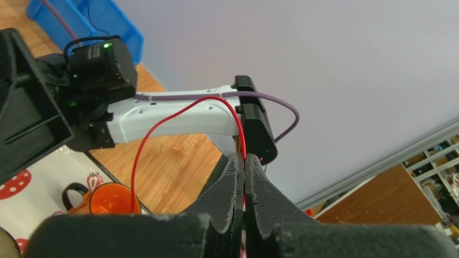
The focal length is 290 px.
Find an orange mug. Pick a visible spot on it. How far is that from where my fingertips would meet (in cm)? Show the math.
Where the fingertips would meet: at (244, 160), depth ≈ 14.9 cm
Orange mug: at (108, 199), depth ≈ 51.0 cm
Forward = object depth − fingertip depth = 51.0 − 14.9 = 36.1 cm
Right of the fingertips ≈ -24.1 cm
Down from the fingertips ≈ 11.4 cm
Total distance = √(forward² + right² + down²) = √(36.1² + (-24.1)² + 11.4²) = 44.9 cm
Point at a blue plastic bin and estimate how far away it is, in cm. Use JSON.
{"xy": [102, 21], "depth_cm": 76.8}
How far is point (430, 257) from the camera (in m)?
0.030
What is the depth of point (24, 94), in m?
0.240
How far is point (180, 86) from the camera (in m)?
0.963
